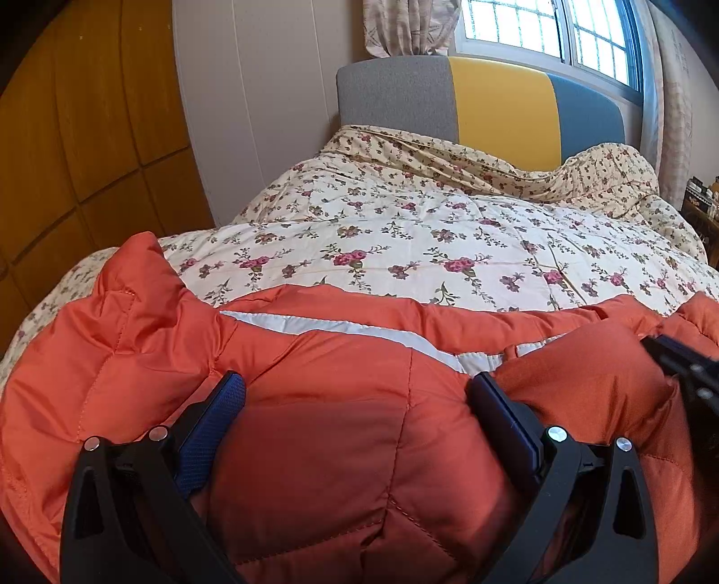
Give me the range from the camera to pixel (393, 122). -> Estimated at 28.9 inches.
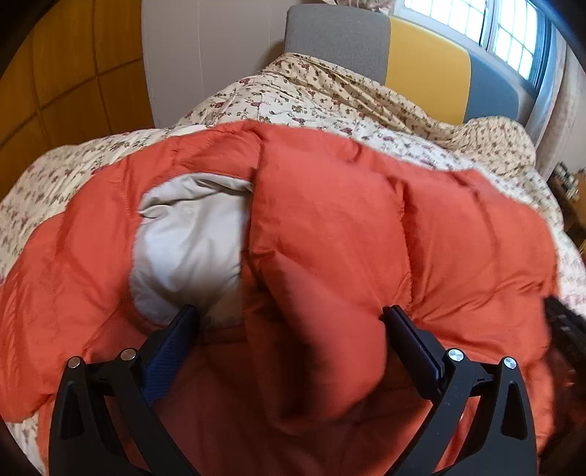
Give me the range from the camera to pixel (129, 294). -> Estimated at 3.9 inches.
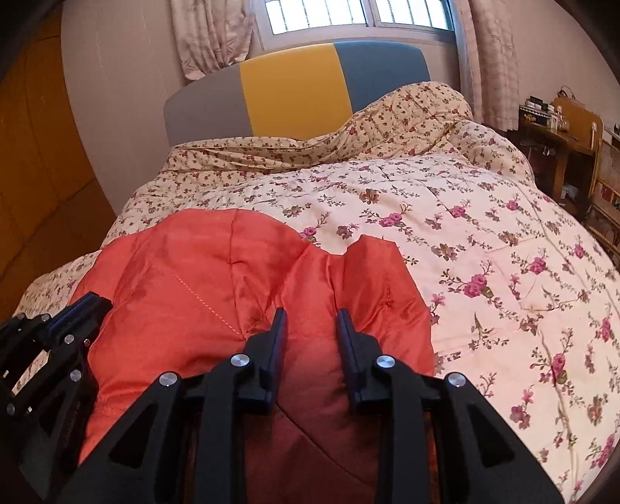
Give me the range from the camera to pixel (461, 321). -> Estimated at 5.8 inches.
